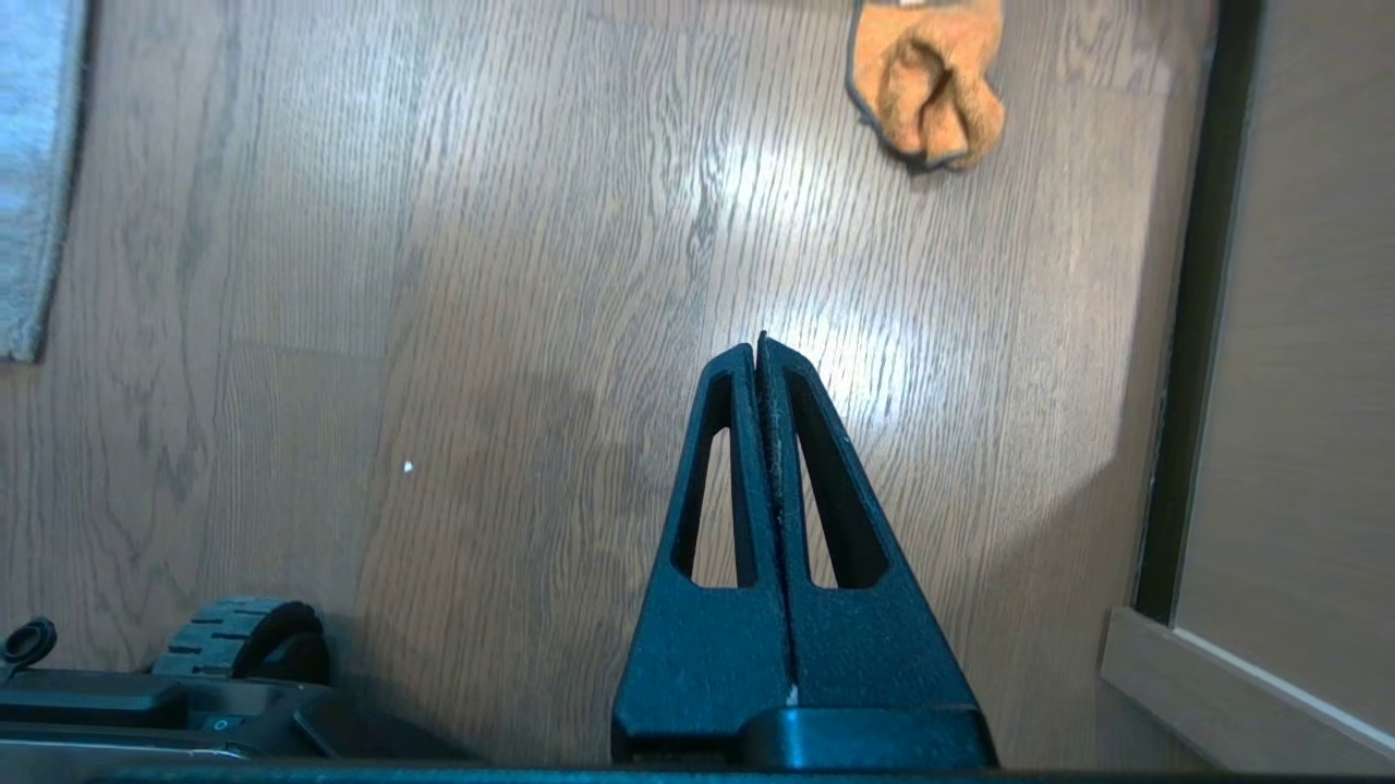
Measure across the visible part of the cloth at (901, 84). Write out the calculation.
True span ≈ 11.1 cm
Edges: (847, 84), (991, 84)
Span in the image = 991 - 847 = 144 px
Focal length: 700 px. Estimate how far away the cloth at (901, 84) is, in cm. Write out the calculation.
Distance from the camera = focal length · true span / span in the image = 700 · 11.1 / 144 = 54.0 cm
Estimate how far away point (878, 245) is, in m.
0.574
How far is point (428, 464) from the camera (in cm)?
57.4
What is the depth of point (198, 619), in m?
0.479
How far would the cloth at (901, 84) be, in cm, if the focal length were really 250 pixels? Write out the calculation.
Distance from the camera = focal length · true span / span in the image = 250 · 11.1 / 144 = 19.3 cm
